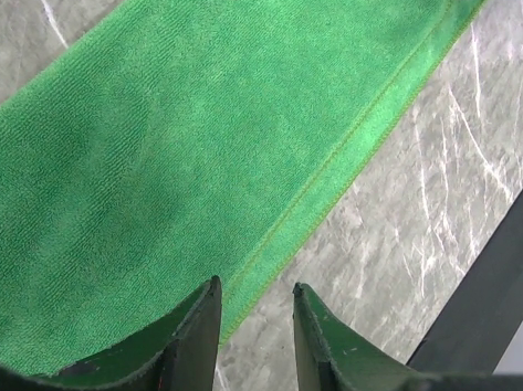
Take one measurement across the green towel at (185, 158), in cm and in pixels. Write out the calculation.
Real size ~ 15.3 cm
Endpoints: (83, 37), (279, 270)
Size in the image = sqrt((279 - 83)**2 + (270 - 37)**2) = 304 px
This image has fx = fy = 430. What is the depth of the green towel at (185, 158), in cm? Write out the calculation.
Distance = focal length * real size / size in the image = 430 * 15.3 / 304 = 21.6 cm
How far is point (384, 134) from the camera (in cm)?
29.1
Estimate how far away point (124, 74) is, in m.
0.19
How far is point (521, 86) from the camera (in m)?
0.38
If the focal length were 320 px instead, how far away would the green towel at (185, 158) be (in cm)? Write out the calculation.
Distance = focal length * real size / size in the image = 320 * 15.3 / 304 = 16.1 cm
